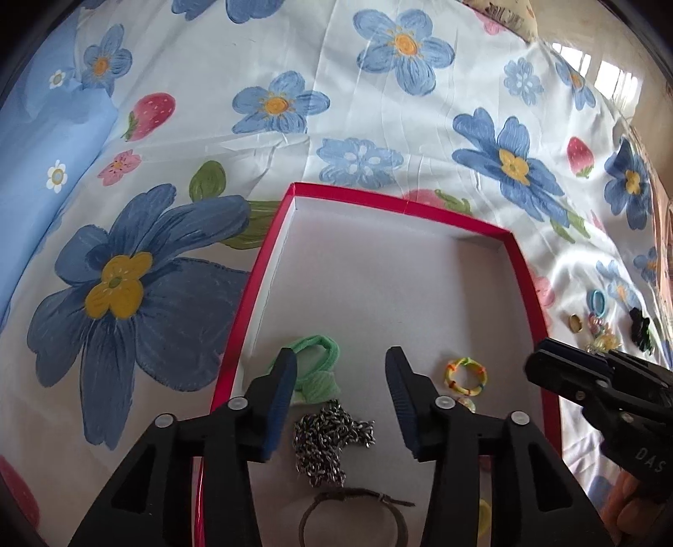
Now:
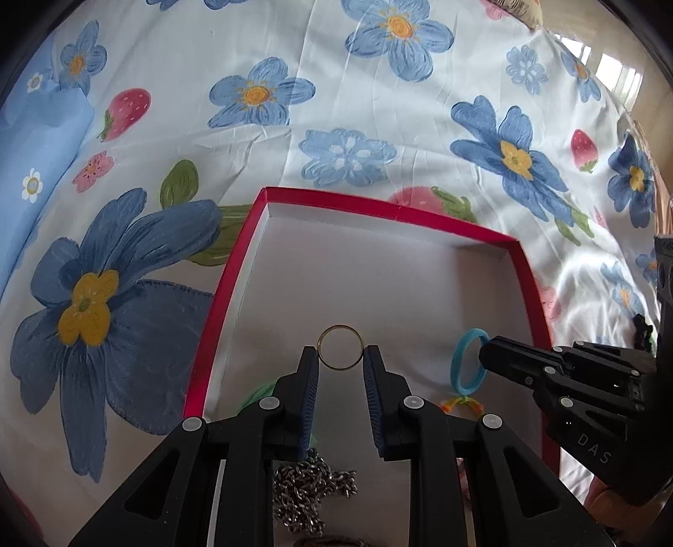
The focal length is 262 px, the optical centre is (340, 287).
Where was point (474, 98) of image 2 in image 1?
[474, 110]
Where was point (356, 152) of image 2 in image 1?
[368, 159]
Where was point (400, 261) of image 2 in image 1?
[408, 248]
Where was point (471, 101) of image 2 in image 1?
[471, 113]
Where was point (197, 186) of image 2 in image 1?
[225, 183]
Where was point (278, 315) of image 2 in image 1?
[305, 286]
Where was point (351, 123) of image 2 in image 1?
[363, 133]
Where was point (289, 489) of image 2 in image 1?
[314, 436]
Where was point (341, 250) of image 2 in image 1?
[358, 237]
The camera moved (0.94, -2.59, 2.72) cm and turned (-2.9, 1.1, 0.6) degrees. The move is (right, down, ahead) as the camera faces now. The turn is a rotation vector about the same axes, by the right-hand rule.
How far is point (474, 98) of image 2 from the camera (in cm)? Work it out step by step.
In image 1: (474, 110)
Lens distortion: too large to triangulate
Depth by eye ≈ 30.3 cm
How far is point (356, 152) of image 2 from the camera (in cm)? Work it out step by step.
In image 1: (368, 159)
Lens distortion: too large to triangulate
Depth by eye ≈ 27.2 cm
